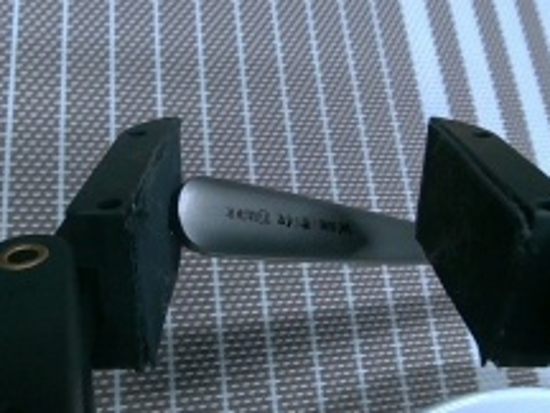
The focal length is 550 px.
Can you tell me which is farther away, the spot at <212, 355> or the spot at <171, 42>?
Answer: The spot at <171, 42>, I'd say.
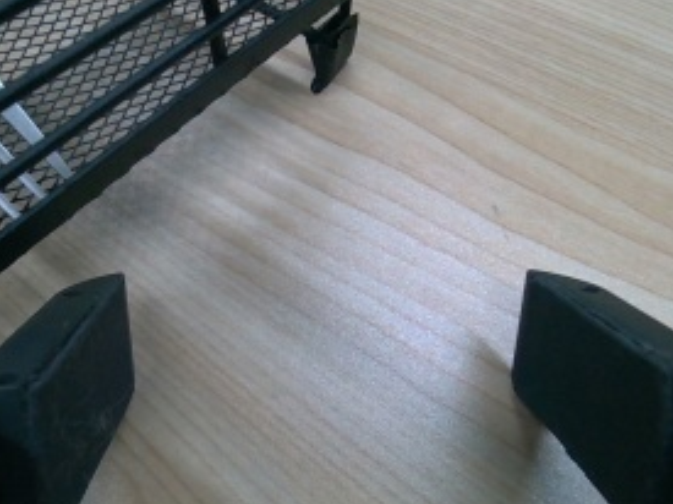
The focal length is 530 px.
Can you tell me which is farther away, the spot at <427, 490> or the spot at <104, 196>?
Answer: The spot at <104, 196>, I'd say.
